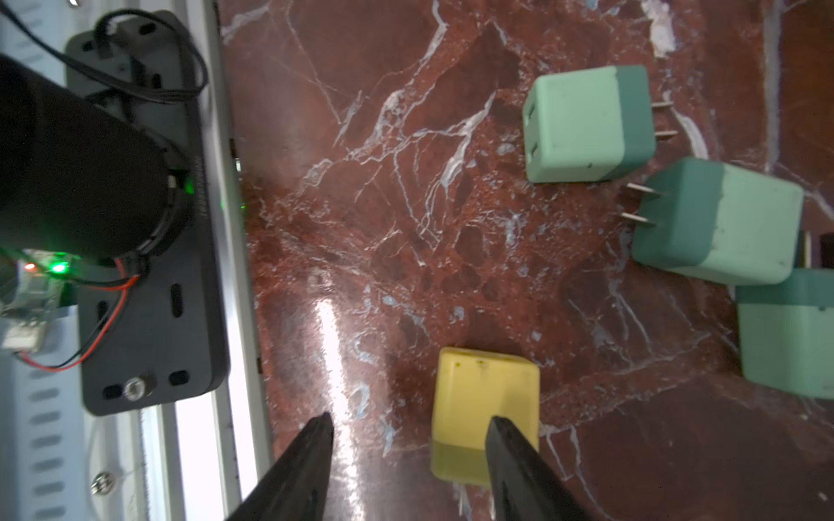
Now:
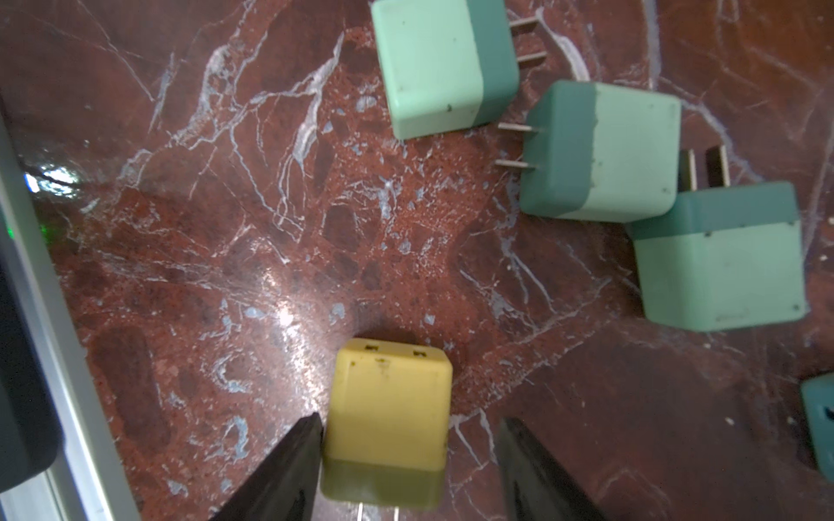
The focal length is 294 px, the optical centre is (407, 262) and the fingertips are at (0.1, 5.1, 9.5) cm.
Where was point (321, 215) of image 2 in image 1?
[456, 232]
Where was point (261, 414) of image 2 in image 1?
[382, 385]
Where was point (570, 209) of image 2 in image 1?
[686, 264]
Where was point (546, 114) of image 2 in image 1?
[673, 182]
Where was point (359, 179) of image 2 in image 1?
[491, 209]
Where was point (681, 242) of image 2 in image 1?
[792, 311]
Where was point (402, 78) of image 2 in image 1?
[555, 137]
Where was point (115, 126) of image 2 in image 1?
[308, 138]
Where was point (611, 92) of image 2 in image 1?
[738, 172]
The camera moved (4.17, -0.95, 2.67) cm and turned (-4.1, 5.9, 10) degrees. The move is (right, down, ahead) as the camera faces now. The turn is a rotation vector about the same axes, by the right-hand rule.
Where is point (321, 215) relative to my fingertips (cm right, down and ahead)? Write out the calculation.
In image 1: (456, 232)
Lens distortion: small
Corrected for the turn = (456, 232) rotated by (4.1, -5.9, -10) degrees = (418, 206)
Shift in x = 418 - 321 = 97 px
Pixels from centre = 418 - 407 = 11 px
Depth = (focal length * move right - pixels from centre * move ahead) / shift = (294 * 4.17 - 11 * 2.67) / 97 = (1225.98 - 29.37) / 97 = 1196.61 / 97 = 12.3 cm
Right of the camera = (x - centre x) * depth / focal length = (321 - 407) * 12.3 / 294 = -3.6 cm
Down from the camera = (y - centre y) * depth / focal length = (215 - 262) * 12.3 / 294 = -2.0 cm
Offset = (right, down, depth) - fingertips = (-3.6, -2.0, 12.3) - (0.1, 5.1, 9.5) = (-3.7, -7.1, 2.8) cm
Is that point where the fingertips would close? no
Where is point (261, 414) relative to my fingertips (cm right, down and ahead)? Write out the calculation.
In image 1: (382, 385)
Lens distortion: small
Corrected for the turn = (382, 385) rotated by (4.1, -5.9, -10) degrees = (372, 367)
Shift in x = 372 - 261 = 111 px
Pixels from centre = 372 - 407 = -35 px
Depth = (focal length * move right - pixels from centre * move ahead) / shift = (294 * 4.17 - (-35) * 2.67) / 111 = (1225.98 - (-93.45)) / 111 = 1319.43 / 111 = 11.9 cm
Right of the camera: about -5.9 cm
Down from the camera: about 5.8 cm
Offset = (right, down, depth) - fingertips = (-5.9, 5.8, 11.9) - (0.1, 5.1, 9.5) = (-6.0, 0.7, 2.4) cm
Is that point where the fingertips would close? no
